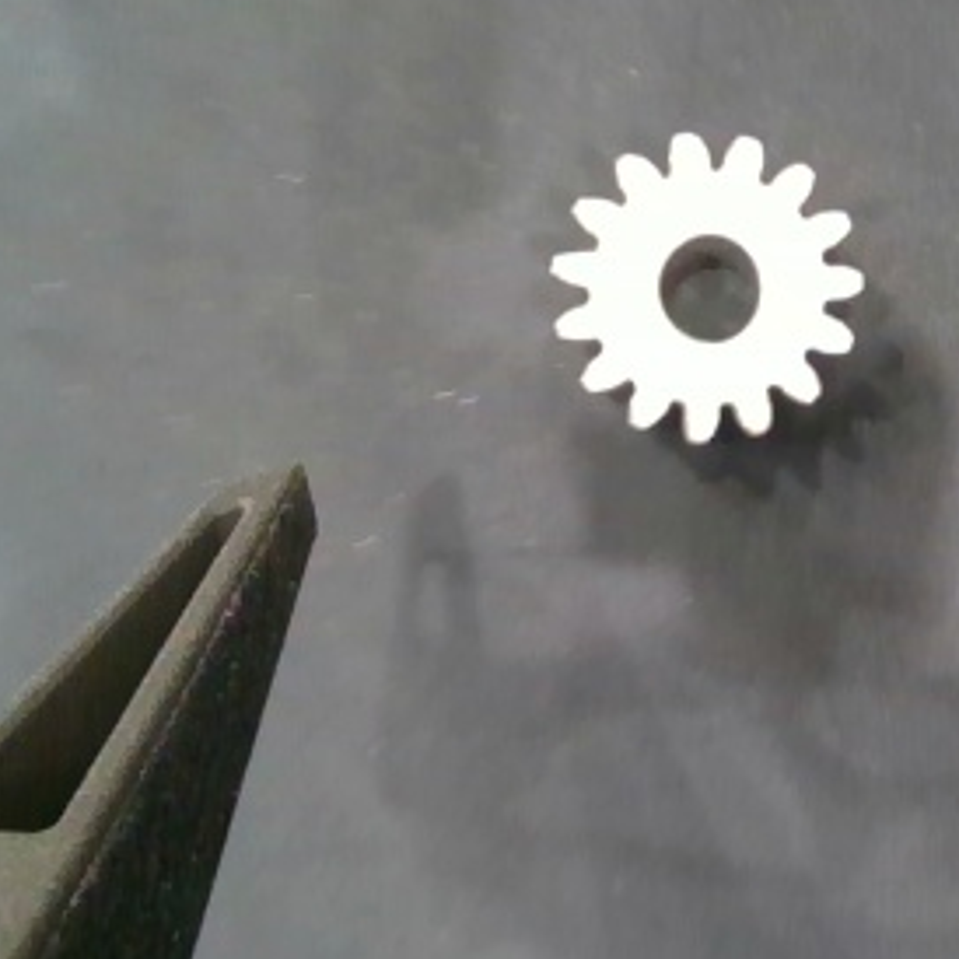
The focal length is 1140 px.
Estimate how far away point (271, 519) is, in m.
0.114
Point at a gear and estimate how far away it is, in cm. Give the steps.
Position in the image: (691, 211)
Opposite edges: (580, 221), (827, 353)
Span in the image = sqrt((827 - 580)**2 + (353 - 221)**2) = 280 px
True span ~ 4.0 cm
Depth = focal length * true span / span in the image = 1140 * 4.0 / 280 = 16.3 cm
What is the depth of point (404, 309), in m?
0.186
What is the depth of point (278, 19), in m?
0.182
